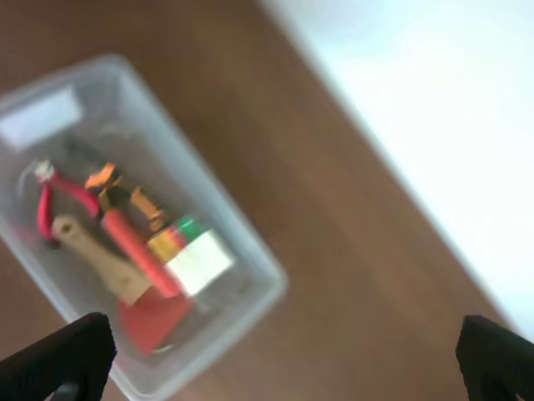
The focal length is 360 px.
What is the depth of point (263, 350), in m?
0.461
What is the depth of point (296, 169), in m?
0.542
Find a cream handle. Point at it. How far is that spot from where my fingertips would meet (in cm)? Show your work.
Where the fingertips would meet: pixel (280, 331), depth ≈ 9.5 cm
Cream handle: pixel (125, 282), depth ≈ 42.3 cm
Forward = object depth - fingertip depth = 42.3 - 9.5 = 32.8 cm
Right of the fingertips ≈ -18.4 cm
Down from the fingertips ≈ 6.3 cm
Distance = √(forward² + right² + down²) = √(32.8² + (-18.4)² + 6.3²) = 38.1 cm
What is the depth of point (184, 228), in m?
0.443
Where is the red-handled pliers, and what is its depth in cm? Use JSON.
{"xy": [51, 179], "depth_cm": 43.2}
